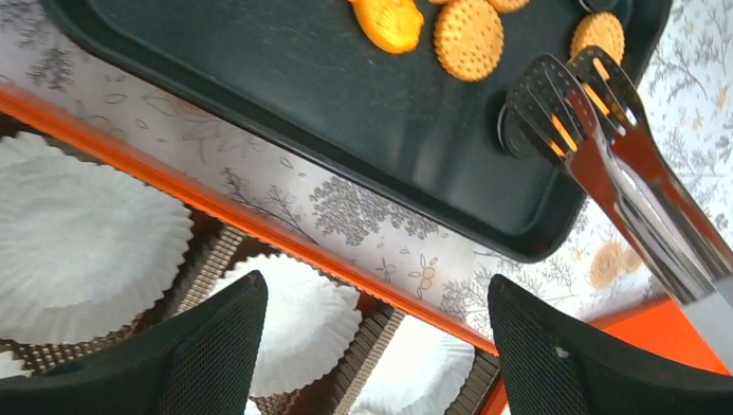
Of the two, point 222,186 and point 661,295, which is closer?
point 222,186

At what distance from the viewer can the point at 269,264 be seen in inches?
9.95

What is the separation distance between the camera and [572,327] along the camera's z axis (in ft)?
0.32

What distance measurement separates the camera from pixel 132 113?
0.22 metres

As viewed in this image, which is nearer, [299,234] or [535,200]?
[299,234]

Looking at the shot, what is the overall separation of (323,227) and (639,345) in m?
0.38

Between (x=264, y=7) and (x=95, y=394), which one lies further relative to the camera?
(x=264, y=7)

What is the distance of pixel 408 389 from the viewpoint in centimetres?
32.3

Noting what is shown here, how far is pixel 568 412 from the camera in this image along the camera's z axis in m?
0.08

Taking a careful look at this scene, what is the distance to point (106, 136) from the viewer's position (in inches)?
7.40

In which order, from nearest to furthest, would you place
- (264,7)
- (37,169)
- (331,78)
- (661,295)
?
(37,169)
(264,7)
(331,78)
(661,295)

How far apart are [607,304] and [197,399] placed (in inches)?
16.66

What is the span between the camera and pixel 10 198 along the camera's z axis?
0.20 metres

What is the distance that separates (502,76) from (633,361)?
26.0 centimetres

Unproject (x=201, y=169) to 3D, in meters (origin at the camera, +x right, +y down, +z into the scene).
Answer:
(-0.084, -0.019, 0.236)

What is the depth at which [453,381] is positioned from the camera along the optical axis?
32.1 cm

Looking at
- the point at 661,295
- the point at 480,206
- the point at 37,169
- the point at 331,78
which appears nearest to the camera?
the point at 37,169

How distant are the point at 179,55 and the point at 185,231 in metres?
0.08

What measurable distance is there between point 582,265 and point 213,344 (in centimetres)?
36.4

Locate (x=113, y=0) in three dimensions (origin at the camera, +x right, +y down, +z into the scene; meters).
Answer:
(-0.110, -0.090, 0.205)

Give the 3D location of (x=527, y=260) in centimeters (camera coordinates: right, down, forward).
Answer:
(11.5, 3.8, 31.8)

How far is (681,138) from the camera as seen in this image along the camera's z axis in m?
0.41

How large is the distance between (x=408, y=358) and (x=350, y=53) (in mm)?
206
